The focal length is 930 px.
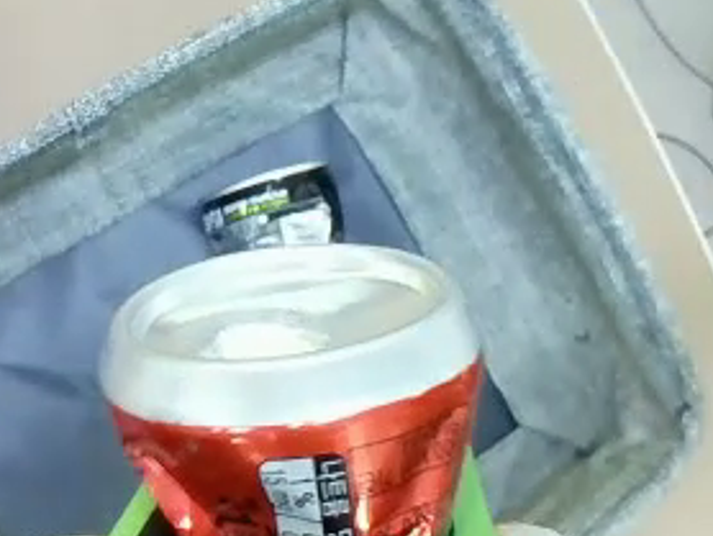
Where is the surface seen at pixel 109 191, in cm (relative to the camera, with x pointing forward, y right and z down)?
(34.2, -9.3, -2.9)

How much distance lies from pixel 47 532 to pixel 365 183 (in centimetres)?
18.8

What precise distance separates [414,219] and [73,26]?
0.161m

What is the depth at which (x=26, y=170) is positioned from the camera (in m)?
0.291

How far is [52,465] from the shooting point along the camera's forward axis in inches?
12.99

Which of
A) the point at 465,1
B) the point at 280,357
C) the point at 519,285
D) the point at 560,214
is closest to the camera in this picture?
the point at 280,357

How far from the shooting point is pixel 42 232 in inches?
13.05

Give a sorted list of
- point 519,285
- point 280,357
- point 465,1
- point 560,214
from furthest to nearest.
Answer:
point 519,285 > point 560,214 > point 465,1 > point 280,357

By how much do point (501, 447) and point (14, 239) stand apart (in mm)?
216

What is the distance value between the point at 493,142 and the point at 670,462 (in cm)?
14.2

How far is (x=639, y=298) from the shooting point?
1.116 ft

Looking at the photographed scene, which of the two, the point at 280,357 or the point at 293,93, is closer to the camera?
the point at 280,357

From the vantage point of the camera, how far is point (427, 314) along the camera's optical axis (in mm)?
108

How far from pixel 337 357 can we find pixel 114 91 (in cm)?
19.5

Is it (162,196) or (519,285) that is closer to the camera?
(162,196)

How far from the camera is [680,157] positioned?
5.063ft

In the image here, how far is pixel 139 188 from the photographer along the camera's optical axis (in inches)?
13.71

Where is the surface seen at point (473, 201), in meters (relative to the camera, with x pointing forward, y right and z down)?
(0.387, 0.049, -0.028)

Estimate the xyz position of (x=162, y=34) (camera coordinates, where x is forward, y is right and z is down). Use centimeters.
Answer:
(36.8, -7.9, -9.6)

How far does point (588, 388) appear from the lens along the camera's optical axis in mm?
388

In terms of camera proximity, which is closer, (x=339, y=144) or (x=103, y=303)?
(x=103, y=303)

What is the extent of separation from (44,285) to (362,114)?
14.6 cm

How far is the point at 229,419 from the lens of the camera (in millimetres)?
94
